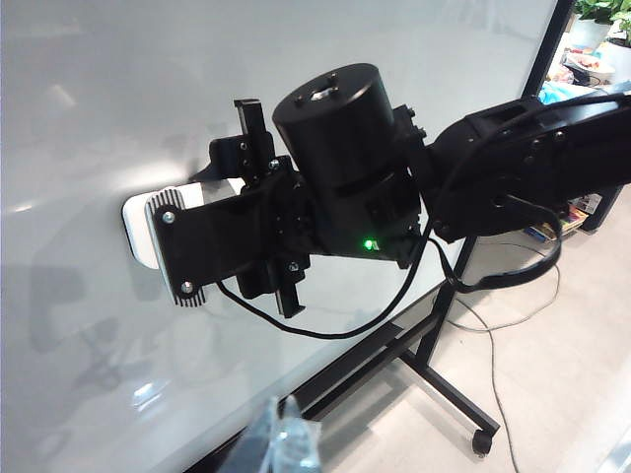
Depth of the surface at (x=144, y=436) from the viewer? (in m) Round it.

0.55 m

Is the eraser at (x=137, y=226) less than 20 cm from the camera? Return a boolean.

false

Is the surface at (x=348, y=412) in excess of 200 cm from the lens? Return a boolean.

false

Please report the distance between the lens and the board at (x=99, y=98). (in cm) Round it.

31 cm

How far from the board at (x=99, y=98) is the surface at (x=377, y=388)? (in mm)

1233 mm

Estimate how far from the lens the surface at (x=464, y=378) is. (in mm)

1445 mm

